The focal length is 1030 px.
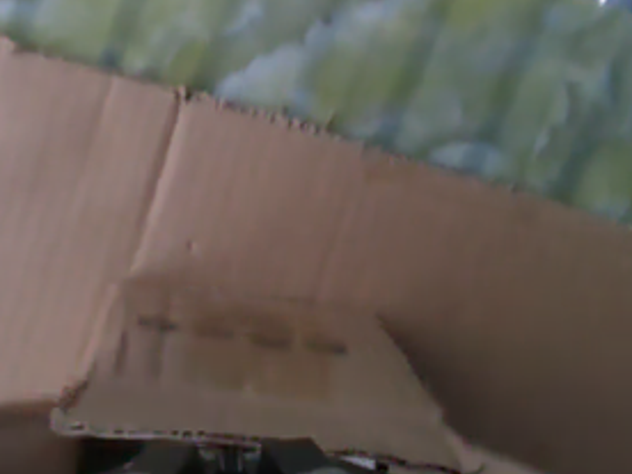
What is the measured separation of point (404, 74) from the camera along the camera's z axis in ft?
1.39

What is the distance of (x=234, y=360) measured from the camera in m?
0.32

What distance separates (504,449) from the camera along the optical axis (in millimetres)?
442

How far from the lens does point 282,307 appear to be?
1.335ft

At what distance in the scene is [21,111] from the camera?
1.321ft

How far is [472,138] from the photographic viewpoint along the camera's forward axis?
1.408ft

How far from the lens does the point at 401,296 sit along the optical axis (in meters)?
0.43

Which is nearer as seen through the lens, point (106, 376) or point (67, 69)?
point (106, 376)

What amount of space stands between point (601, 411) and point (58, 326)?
0.744 ft

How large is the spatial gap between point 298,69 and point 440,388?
14.4 cm

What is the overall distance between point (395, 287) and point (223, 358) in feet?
0.41

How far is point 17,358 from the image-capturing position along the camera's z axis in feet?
1.36

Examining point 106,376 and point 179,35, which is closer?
point 106,376

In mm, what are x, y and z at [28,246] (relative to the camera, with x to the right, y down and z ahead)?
(-115, 4, 411)

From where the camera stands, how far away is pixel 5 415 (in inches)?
10.37

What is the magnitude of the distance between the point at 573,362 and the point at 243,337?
16.1cm

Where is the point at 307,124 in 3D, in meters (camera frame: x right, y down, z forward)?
(-0.003, -0.046, 0.421)

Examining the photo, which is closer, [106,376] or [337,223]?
[106,376]

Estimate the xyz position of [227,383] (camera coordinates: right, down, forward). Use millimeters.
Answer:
(-25, 41, 295)

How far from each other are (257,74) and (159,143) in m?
0.05

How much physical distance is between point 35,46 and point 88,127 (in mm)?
39
